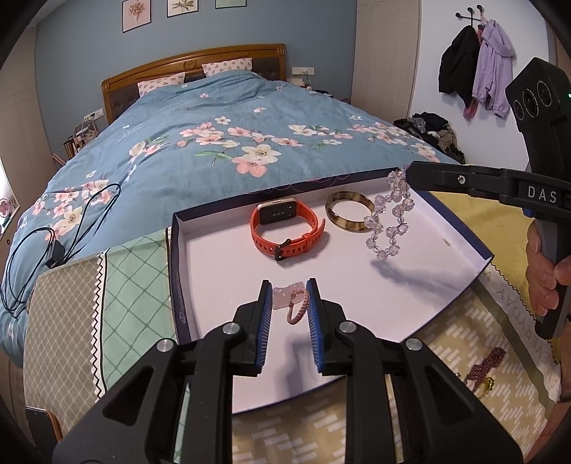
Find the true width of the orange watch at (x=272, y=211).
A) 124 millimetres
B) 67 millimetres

B

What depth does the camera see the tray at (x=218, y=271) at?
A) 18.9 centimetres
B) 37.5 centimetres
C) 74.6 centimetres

A

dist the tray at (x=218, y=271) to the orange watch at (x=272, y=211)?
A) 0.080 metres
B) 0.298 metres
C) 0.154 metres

A

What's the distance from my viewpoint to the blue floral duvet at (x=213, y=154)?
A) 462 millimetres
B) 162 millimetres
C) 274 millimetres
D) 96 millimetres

A

